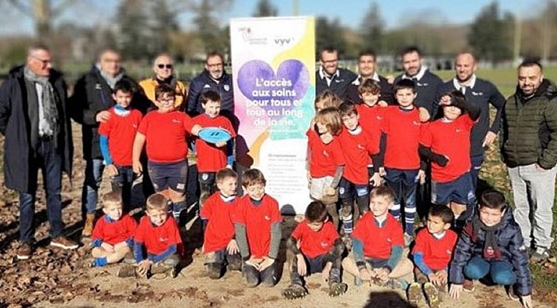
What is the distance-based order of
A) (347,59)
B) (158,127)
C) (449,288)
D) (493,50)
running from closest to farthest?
(449,288) → (158,127) → (347,59) → (493,50)

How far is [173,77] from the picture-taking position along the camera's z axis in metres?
7.77

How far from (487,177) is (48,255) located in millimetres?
6763

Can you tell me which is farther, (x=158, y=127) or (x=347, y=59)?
(x=347, y=59)

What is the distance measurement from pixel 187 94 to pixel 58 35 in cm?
260

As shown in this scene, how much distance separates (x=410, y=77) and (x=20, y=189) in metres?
4.56

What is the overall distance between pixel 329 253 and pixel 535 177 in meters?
2.25

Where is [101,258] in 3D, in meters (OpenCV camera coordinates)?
(-1.88, 1.11, 6.36)

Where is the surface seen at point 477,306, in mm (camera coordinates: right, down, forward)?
(1764, 1352, 5289)

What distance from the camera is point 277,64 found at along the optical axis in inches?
300

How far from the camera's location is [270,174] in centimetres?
792

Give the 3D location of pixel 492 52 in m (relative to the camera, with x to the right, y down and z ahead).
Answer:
(18.97, -8.98, 52.81)

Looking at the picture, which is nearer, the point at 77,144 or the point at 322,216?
the point at 322,216

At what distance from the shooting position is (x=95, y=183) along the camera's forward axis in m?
7.32

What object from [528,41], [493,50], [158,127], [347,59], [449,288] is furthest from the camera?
[528,41]

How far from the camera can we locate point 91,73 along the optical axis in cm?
719

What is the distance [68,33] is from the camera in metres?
9.09

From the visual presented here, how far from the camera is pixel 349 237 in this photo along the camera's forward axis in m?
6.63

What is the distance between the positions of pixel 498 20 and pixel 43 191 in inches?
2012

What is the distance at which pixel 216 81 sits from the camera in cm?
748

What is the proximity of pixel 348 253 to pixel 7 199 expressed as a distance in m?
5.92

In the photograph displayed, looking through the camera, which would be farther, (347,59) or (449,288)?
(347,59)

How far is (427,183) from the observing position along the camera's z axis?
26.7 ft
